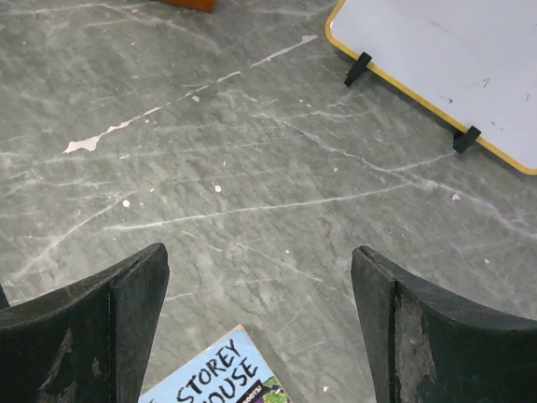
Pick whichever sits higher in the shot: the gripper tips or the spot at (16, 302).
the gripper tips

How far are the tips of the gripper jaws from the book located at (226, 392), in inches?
8.6

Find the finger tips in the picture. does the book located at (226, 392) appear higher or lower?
lower

